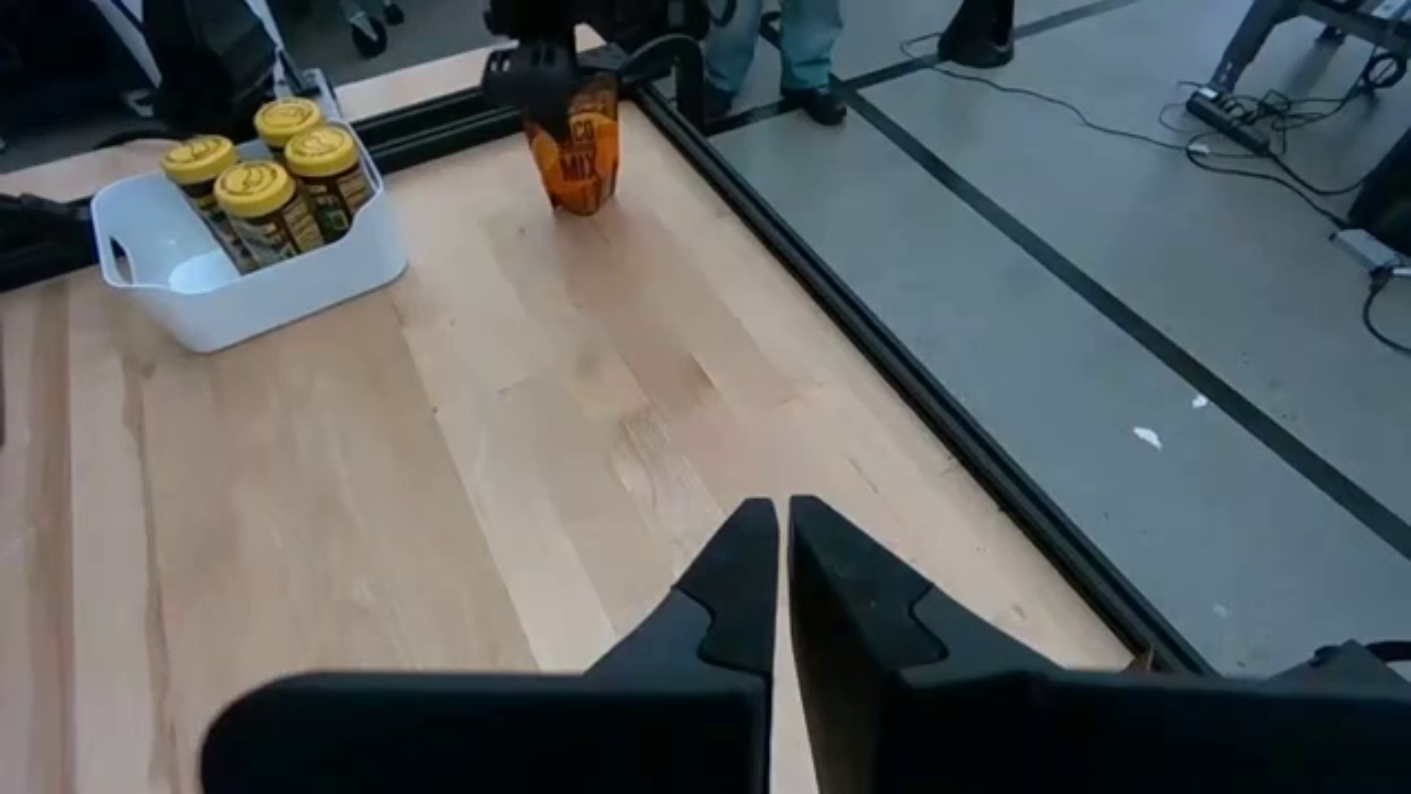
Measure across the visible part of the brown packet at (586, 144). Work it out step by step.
Physical size ≈ 7.3 cm
Opposite edges: (530, 144), (618, 144)
Size in the image = 618 - 530 = 88 px
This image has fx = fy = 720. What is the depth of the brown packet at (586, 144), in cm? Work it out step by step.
Distance = focal length * physical size / size in the image = 720 * 7.3 / 88 = 59.7 cm
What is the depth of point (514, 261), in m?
0.610
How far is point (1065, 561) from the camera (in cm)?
42.8
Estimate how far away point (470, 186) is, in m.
0.672
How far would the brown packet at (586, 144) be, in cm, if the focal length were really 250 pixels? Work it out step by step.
Distance = focal length * physical size / size in the image = 250 * 7.3 / 88 = 20.7 cm
